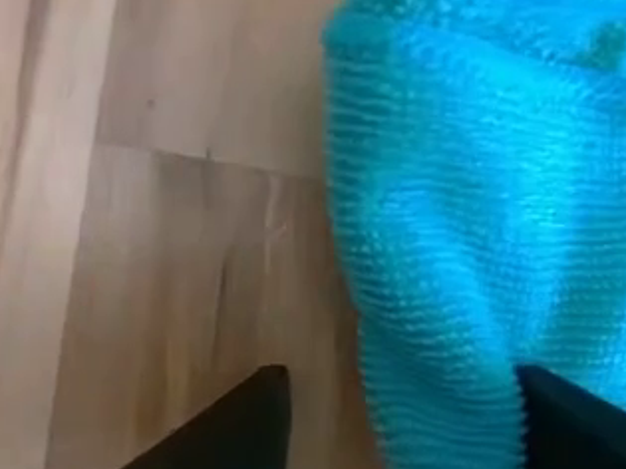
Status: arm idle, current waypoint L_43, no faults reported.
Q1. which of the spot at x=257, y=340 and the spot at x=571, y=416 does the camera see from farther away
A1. It would be the spot at x=257, y=340.

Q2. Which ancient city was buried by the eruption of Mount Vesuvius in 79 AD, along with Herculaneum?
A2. Pompeii was buried by that eruption.

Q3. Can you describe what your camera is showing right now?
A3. A bright turquoise, ribbed cloth lies on a wooden surface, with the dark tips of my gripper showing at the bottom edge.

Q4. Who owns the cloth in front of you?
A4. I can't tell who owns it from the photo.

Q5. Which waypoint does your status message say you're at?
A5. Waypoint L_43

